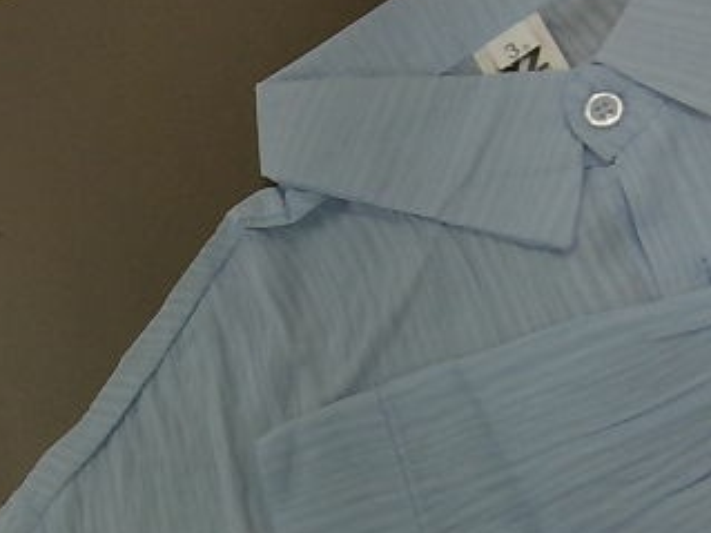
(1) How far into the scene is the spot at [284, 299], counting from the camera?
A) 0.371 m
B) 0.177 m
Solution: A)
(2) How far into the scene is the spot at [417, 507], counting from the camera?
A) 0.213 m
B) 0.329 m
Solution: B)
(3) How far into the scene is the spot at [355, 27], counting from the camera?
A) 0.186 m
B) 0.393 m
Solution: B)
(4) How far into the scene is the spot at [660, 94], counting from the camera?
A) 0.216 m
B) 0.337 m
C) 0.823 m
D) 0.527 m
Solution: B)
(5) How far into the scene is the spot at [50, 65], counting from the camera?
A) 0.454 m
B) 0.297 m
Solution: A)
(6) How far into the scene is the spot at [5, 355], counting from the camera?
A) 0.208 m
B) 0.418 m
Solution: B)
